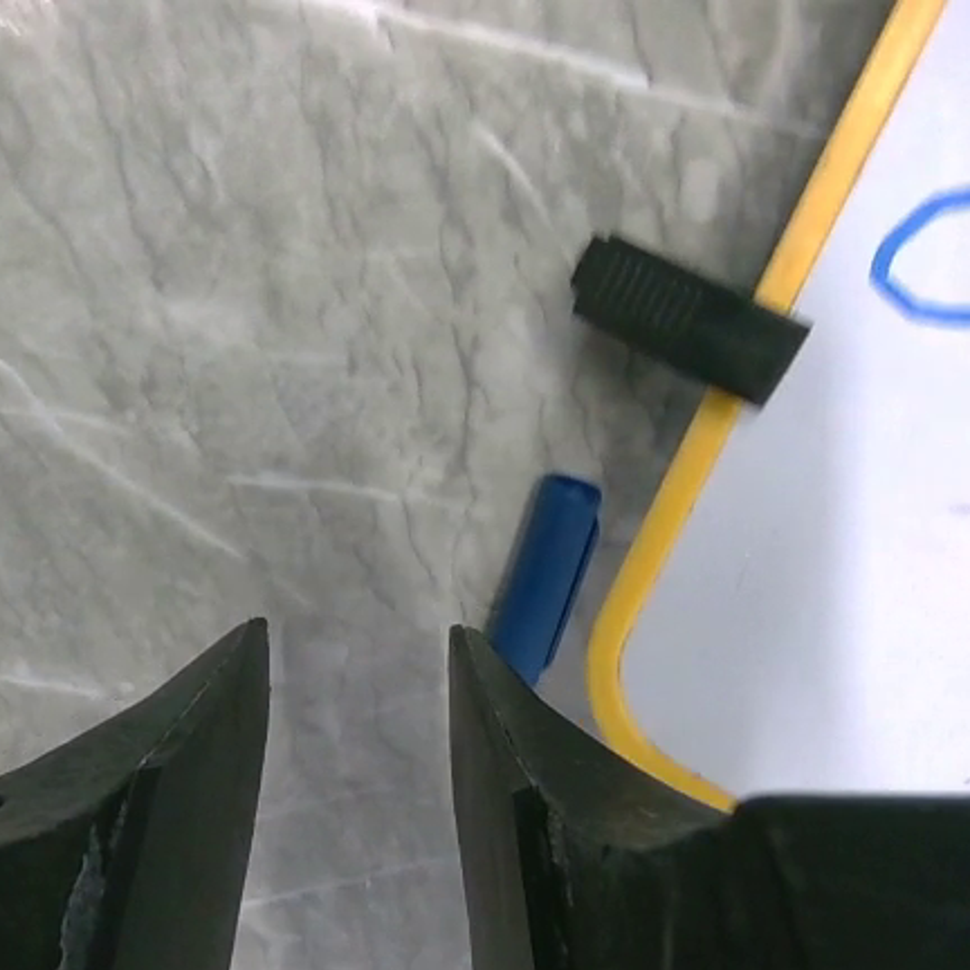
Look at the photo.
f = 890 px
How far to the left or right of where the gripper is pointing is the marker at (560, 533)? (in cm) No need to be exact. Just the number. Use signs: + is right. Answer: 4
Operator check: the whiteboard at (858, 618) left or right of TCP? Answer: right
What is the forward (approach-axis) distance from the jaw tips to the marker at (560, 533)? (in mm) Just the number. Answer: 21
